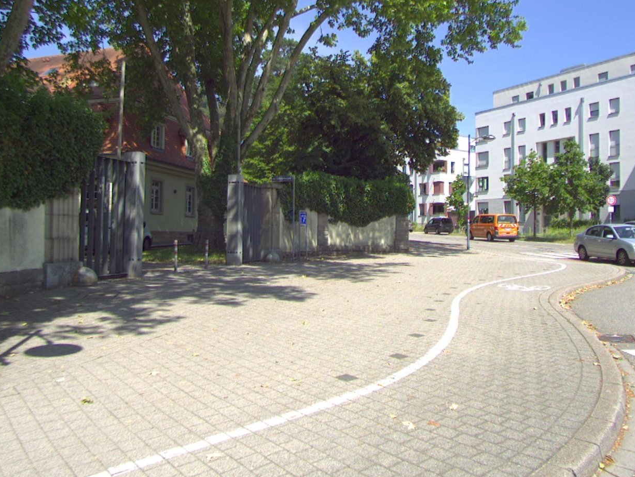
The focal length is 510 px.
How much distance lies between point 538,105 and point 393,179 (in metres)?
37.9

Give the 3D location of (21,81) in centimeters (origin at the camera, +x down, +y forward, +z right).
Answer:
(-280, 910, -552)

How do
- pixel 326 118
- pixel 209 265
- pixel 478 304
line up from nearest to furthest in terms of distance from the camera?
1. pixel 478 304
2. pixel 209 265
3. pixel 326 118

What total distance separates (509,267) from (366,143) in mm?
13014

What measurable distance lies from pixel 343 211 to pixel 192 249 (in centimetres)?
678

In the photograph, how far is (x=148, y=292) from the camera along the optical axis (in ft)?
31.4

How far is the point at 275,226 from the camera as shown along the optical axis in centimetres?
1980

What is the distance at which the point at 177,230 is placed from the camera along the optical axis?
3224cm

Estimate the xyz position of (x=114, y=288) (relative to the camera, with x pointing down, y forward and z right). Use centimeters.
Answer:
(95, 1004, -406)

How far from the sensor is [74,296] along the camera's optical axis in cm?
877

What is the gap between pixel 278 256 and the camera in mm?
19316

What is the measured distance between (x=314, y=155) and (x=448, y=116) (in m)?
7.95

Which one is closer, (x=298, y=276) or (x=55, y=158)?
(x=55, y=158)

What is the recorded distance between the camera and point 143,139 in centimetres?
2893

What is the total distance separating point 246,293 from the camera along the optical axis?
32.0 feet

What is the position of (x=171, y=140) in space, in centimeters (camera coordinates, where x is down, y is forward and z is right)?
(-607, 3217, -937)

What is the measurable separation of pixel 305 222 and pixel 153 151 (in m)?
13.5

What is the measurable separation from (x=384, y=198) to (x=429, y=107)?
6.37 meters

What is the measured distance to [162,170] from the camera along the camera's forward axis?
30.1 m

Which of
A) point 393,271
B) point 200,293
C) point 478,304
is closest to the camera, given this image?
point 478,304

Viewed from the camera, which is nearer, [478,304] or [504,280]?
[478,304]

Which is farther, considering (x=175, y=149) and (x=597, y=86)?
(x=597, y=86)

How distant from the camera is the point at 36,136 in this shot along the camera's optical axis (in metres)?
8.75
